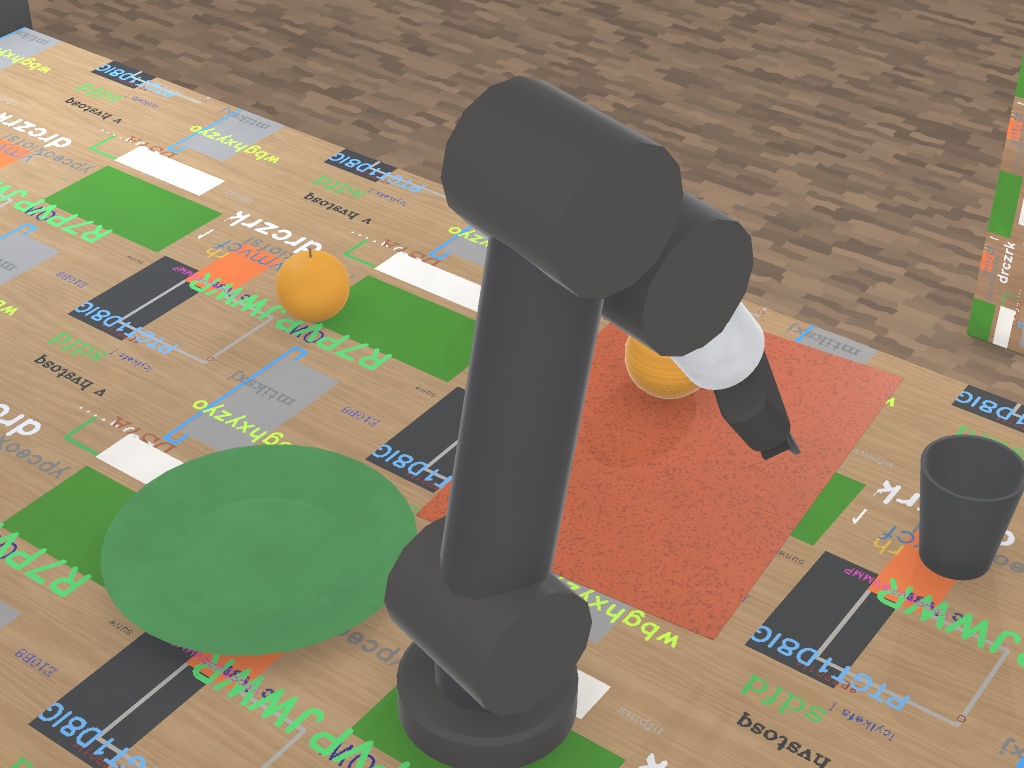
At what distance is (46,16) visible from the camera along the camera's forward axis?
149.72 inches

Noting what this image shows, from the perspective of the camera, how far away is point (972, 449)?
4.406 ft

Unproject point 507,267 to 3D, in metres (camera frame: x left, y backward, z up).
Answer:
(0.003, -1.008, 0.070)

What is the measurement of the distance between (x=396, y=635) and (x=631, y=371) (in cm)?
35.7

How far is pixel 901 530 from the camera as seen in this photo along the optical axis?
138.7cm

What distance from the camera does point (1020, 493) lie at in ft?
4.223

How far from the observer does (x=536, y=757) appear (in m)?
1.180

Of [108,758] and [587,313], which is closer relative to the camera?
[587,313]

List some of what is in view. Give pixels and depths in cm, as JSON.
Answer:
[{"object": "cup", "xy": [960, 521], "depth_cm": 129.5}]

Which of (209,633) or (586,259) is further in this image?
(209,633)

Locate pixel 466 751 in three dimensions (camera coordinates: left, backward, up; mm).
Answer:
(31, -1163, -253)

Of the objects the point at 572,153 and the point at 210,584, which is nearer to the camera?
the point at 572,153

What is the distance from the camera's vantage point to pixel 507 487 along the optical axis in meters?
1.076

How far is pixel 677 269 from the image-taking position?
41.86 inches

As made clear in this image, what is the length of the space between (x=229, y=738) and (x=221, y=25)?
2.812 meters

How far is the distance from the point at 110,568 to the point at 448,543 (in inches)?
13.21

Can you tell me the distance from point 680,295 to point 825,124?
8.000ft

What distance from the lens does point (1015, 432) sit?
4.900 ft
